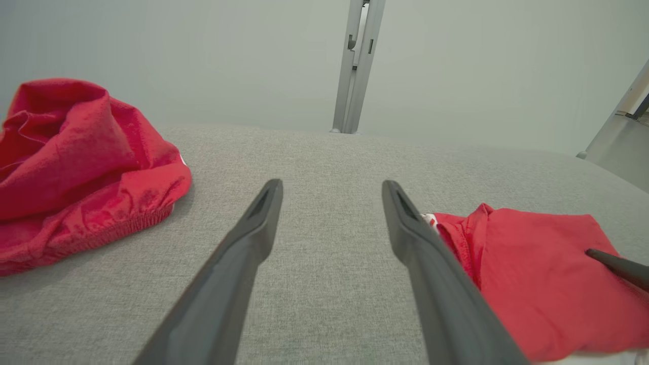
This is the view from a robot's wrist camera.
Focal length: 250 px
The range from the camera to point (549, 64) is 28 in.
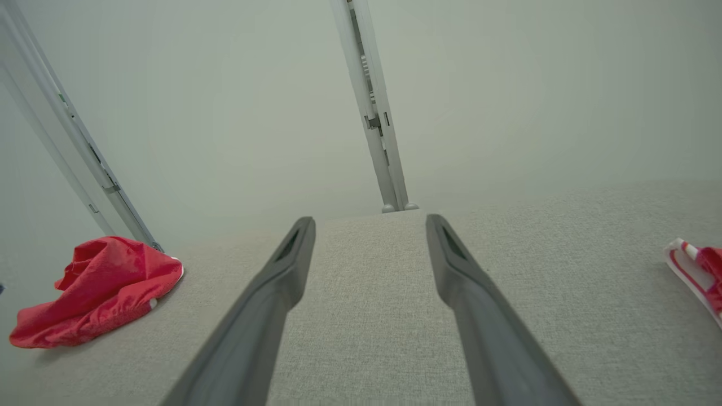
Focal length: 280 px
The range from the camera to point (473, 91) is 26 in.
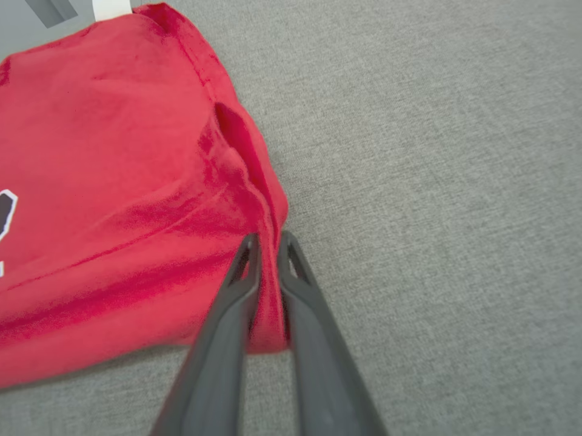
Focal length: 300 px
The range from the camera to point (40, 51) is 8 in.
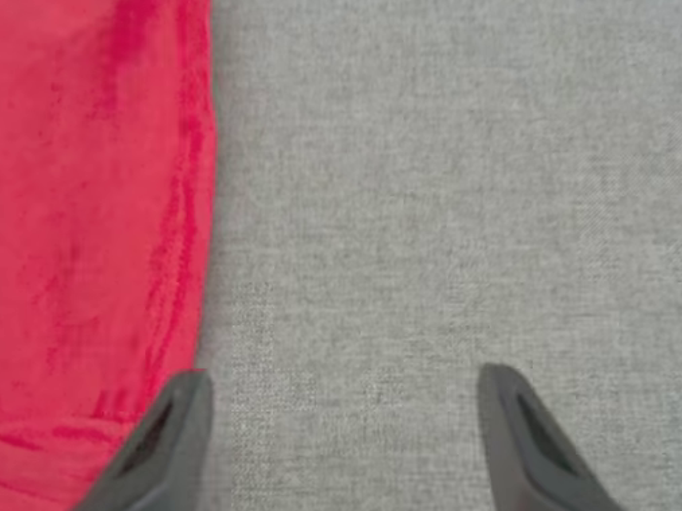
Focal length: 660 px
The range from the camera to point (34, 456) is 6 in.
